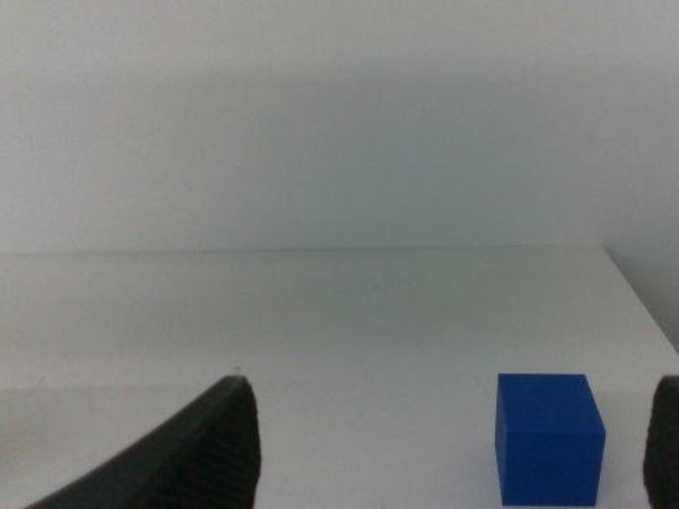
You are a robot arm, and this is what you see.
### Forward gap along the gripper's pointing direction between gripper tips and the blue cube?
16.3 cm.

### In the wrist view, how should the gripper be shifted to sit in line with the blue cube?
Right by 5.7 cm, down by 11.8 cm.

